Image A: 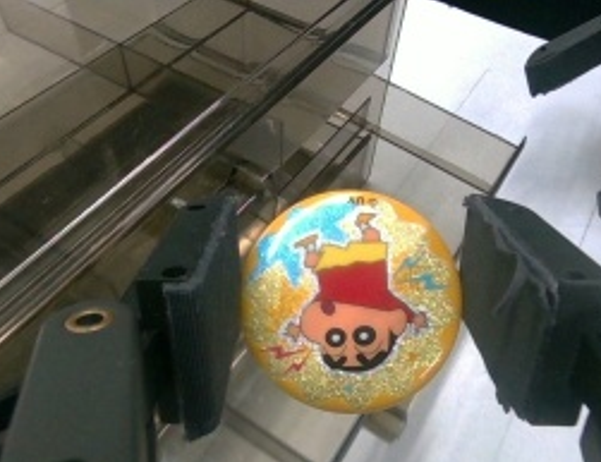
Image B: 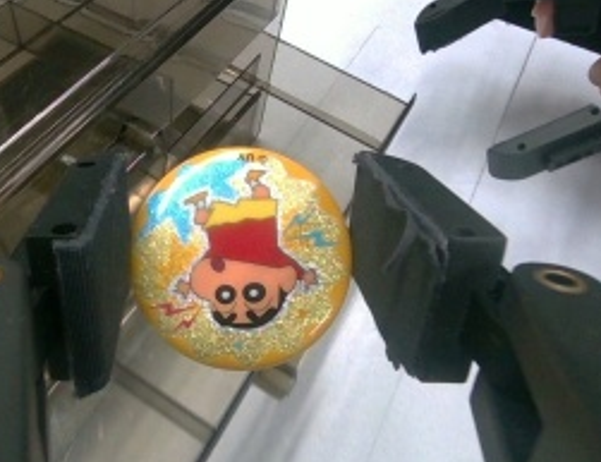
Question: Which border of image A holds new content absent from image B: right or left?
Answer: left

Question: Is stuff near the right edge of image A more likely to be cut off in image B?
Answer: no

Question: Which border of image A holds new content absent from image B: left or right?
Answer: left

